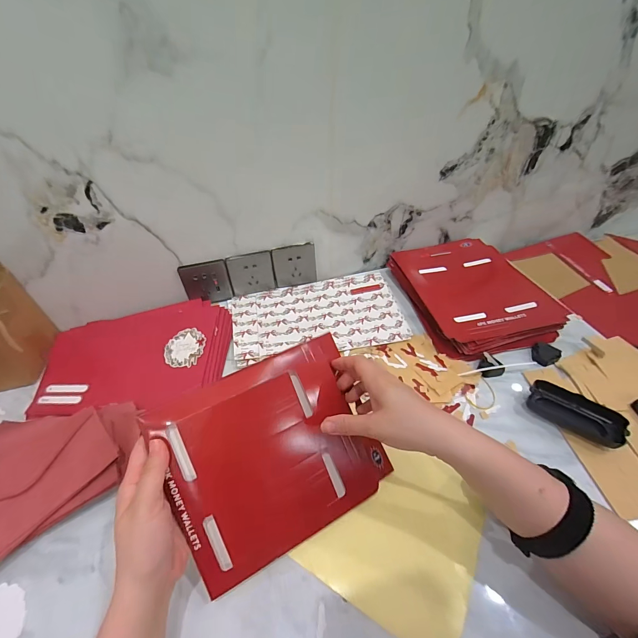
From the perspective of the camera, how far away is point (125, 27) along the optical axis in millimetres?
373

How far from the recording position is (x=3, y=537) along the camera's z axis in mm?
339

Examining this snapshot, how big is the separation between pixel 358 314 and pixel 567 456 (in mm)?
363

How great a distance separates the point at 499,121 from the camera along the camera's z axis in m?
0.571

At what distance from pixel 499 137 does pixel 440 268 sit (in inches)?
10.02

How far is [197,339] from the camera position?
0.540 metres

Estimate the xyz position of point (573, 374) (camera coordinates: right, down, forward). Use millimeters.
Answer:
(399, 87, 510)

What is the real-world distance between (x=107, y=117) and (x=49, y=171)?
0.362 ft

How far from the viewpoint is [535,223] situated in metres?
0.763

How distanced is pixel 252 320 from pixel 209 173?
10.02 inches

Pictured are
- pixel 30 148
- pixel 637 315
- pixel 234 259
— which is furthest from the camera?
pixel 637 315

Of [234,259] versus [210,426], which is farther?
[234,259]

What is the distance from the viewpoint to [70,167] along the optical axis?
17.40 inches

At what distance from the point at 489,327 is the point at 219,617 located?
20.17 inches

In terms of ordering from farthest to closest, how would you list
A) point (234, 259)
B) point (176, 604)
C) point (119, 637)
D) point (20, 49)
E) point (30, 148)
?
point (234, 259) → point (30, 148) → point (20, 49) → point (176, 604) → point (119, 637)

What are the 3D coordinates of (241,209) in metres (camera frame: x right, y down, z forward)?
(-0.130, -0.183, 0.546)

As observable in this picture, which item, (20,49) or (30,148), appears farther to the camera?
(30,148)

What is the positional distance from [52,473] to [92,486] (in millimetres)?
48

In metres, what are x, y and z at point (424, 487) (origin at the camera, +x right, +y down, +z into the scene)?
(0.128, 0.205, 0.394)

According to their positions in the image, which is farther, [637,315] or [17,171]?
[637,315]

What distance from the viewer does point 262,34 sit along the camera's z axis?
1.326 ft

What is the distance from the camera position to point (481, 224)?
72.6 centimetres

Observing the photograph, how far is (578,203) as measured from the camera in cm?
79.9
